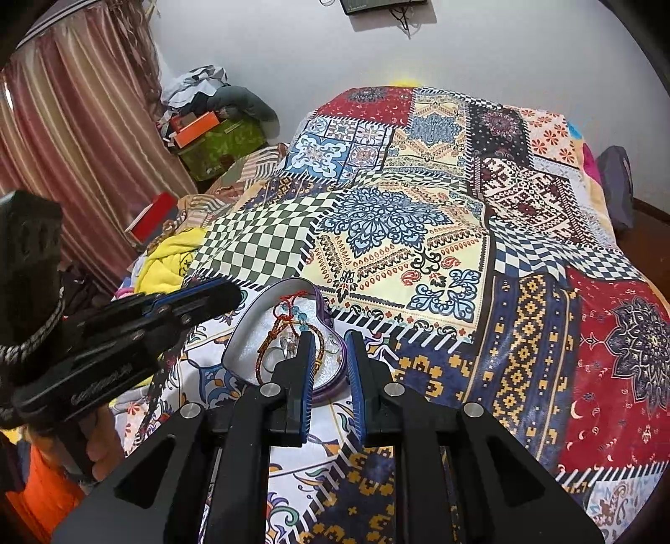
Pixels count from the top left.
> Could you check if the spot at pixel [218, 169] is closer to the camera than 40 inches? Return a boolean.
False
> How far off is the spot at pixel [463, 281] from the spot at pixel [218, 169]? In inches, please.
63.9 inches.
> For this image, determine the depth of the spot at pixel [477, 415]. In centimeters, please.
6.1 centimeters.
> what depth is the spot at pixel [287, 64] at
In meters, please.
1.110 meters.
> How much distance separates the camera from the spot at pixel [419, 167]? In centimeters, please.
43.1 centimeters.
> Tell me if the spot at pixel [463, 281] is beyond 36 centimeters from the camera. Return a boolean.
False
